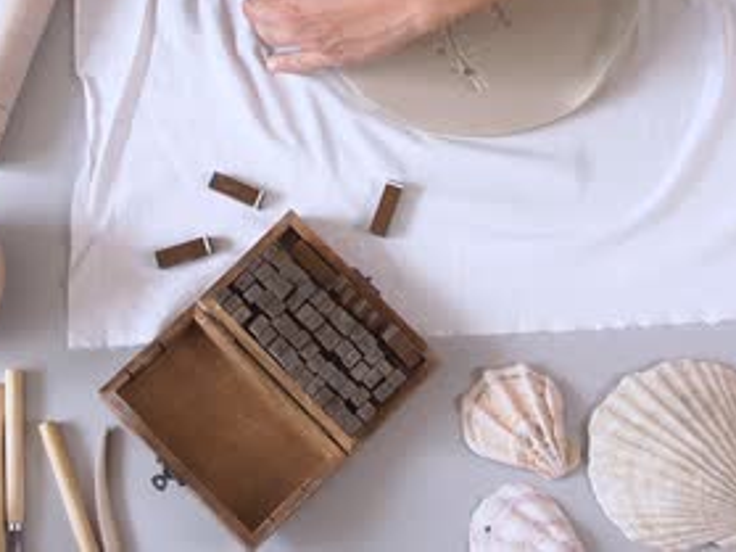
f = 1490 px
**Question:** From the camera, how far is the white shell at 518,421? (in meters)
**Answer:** Its depth is about 1.036m.

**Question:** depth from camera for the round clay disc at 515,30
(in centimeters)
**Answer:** Depth: 110.9cm.

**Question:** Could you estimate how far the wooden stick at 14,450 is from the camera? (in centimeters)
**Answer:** 102.9cm from the camera.

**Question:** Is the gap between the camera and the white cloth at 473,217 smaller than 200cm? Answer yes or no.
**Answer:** Yes.

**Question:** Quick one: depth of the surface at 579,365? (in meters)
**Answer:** It's 1.076m away.

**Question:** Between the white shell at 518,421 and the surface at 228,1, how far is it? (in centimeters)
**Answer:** Around 37.9cm.

